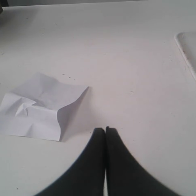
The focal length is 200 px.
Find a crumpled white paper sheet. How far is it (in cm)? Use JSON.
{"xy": [38, 106], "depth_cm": 29.3}
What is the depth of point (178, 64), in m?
0.393
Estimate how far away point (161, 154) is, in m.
0.256
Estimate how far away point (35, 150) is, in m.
0.270
